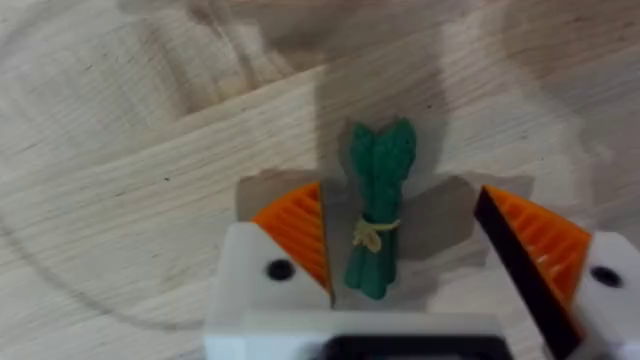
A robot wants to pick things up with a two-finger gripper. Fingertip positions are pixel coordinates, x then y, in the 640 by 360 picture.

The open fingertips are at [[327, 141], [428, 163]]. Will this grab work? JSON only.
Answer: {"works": true}

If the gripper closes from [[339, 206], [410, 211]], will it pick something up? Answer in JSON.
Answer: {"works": true}

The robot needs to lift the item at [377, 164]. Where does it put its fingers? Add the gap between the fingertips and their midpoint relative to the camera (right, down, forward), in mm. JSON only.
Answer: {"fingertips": [[333, 208], [413, 205]], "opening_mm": 45, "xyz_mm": [32, 13, 203]}

